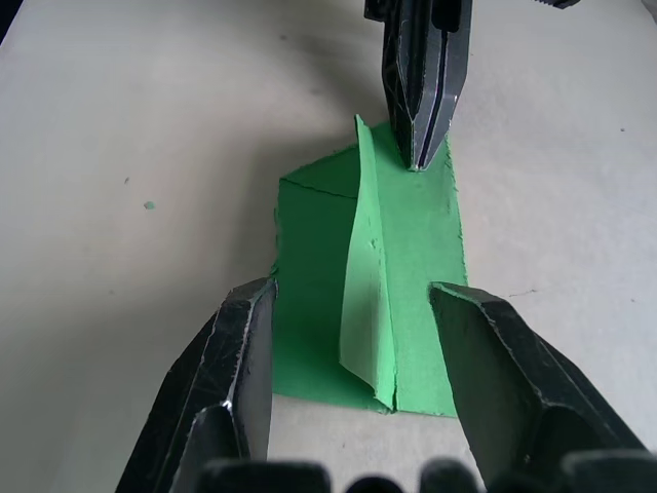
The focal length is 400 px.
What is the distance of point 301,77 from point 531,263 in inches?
5.08

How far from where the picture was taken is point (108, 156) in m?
0.136

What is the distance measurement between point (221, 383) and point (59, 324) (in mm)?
73

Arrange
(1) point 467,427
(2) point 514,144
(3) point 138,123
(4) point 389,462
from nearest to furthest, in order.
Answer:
(1) point 467,427, (4) point 389,462, (3) point 138,123, (2) point 514,144

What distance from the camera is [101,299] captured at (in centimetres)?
11.3

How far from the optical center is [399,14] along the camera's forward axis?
15.4 centimetres

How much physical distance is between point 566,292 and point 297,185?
0.388ft

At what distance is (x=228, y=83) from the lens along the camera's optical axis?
0.168m

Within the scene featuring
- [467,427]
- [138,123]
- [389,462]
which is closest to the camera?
[467,427]

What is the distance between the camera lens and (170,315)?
11.6 cm

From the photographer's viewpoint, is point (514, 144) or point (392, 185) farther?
point (514, 144)

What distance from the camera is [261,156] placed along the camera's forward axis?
15.4 centimetres

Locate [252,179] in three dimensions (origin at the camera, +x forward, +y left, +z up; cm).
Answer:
(14.8, 2.8, 2.4)

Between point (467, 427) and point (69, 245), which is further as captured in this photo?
point (69, 245)

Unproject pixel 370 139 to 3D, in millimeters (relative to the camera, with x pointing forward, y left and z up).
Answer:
(163, -17, 43)

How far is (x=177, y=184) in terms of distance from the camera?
5.45 inches

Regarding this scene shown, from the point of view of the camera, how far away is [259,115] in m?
0.165

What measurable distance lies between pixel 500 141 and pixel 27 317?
0.205 metres

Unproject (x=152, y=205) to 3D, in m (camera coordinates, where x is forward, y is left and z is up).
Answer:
(0.132, 0.058, 0.013)

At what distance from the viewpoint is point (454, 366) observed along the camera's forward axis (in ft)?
0.293

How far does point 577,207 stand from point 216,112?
0.172m

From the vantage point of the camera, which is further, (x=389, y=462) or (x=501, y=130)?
(x=501, y=130)

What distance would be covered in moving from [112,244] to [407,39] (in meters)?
0.129
